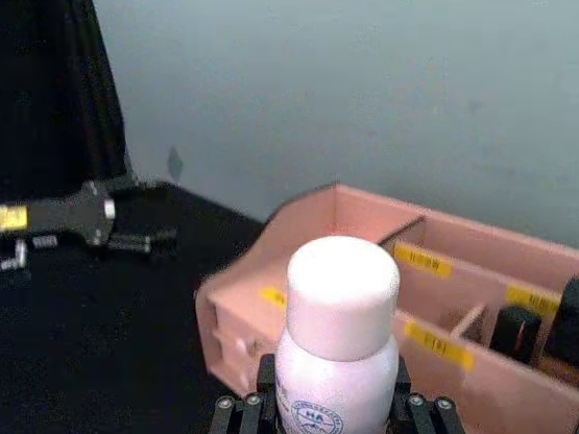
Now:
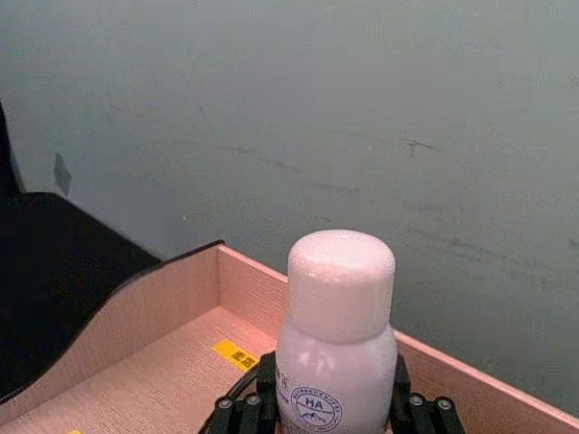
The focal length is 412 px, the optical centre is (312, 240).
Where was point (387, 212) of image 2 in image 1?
[454, 155]
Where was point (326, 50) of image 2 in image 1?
[406, 43]
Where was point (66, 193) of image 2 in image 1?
[176, 178]
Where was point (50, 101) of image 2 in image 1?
[167, 104]
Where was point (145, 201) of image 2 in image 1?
[251, 175]
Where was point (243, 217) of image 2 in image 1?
[338, 176]
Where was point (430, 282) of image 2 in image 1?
[488, 204]
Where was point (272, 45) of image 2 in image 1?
[365, 43]
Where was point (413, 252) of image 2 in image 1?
[475, 183]
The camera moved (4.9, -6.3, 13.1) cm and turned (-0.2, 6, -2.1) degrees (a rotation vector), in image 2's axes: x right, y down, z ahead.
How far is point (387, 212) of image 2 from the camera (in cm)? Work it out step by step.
Match in image 1: (454, 155)
Lens distortion: small
With the camera's turn undone = (454, 155) rotated by (0.2, -6, 2.1) degrees = (410, 160)
Parallax in y = 160 − 212 = -52 px
Pixels from centre = 160 − 240 = -80 px
Depth = (focal length × move down − pixels from centre × move ahead) ÷ parallax = (412 × (-6.3) − (-80) × 13.1) ÷ (-52) = (-2595.6 − (-1048)) ÷ (-52) = -1547.6 ÷ (-52) = 29.8 cm
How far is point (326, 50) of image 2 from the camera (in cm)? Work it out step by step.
Match in image 1: (406, 43)
Lens distortion: small
With the camera's turn undone = (406, 43) rotated by (0.2, -6, 2.1) degrees = (369, 48)
Parallax in x = 369 − 326 = 43 px
Pixels from centre = 369 − 312 = 57 px
Depth = (focal length × move right − pixels from centre × move ahead) ÷ parallax = (412 × 4.9 − 57 × 13.1) ÷ 43 = (2018.8 − 746.7) ÷ 43 = 1272.1 ÷ 43 = 29.6 cm
